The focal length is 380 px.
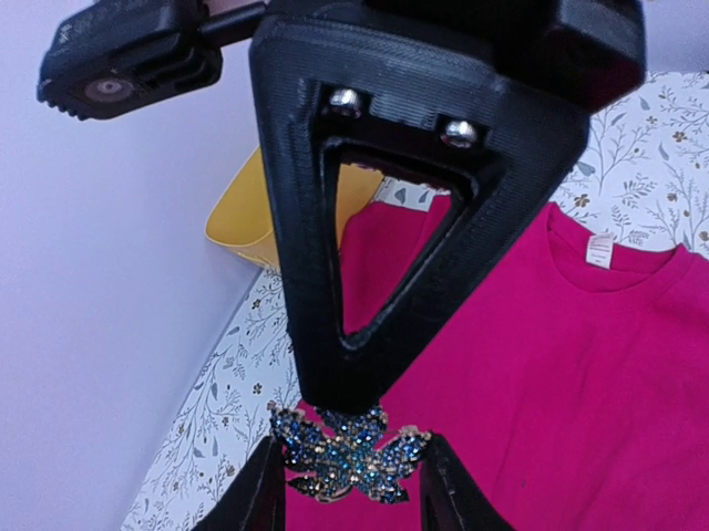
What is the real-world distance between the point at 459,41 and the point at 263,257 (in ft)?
1.45

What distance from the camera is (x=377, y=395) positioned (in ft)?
0.26

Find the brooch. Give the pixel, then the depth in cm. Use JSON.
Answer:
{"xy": [349, 459], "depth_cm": 8.8}

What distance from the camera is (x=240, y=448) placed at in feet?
1.40

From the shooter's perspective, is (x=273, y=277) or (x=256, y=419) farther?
(x=273, y=277)

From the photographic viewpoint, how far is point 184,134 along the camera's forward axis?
0.52 meters

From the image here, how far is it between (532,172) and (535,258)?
12.55 inches

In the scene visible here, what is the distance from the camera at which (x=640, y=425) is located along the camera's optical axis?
0.21 m

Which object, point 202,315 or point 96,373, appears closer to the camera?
point 96,373

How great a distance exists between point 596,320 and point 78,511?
0.78 meters

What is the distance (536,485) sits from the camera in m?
0.24

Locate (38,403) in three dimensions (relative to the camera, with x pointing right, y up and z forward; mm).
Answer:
(-453, -206, 389)

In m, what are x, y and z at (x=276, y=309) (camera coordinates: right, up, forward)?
(-0.109, -0.070, 0.538)

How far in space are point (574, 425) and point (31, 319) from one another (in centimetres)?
63.0

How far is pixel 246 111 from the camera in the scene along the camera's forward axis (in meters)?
0.58

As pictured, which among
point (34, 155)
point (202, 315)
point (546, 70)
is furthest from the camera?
point (202, 315)

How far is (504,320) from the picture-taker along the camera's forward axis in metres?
0.34

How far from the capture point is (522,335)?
0.32 meters
